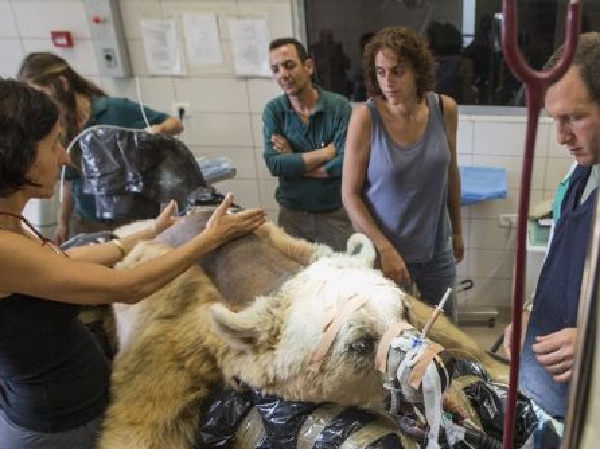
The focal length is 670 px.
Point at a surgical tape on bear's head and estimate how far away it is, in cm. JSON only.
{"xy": [335, 328], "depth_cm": 144.3}
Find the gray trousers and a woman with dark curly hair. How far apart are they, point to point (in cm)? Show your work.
Gray trousers: at (318, 226), depth ≈ 298.3 cm
Woman with dark curly hair: at (406, 166), depth ≈ 229.0 cm
Offset across the image ≈ 40.5 cm
Depth offset = 298.3 - 229.0 = 69.3 cm
Straight-line distance = √(offset across the image² + depth offset²) = √(40.5² + 69.3²) = 80.3 cm
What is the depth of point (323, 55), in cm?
365.8
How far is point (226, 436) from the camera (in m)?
1.710
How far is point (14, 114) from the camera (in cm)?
138.9
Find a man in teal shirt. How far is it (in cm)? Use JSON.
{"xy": [306, 148], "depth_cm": 293.9}
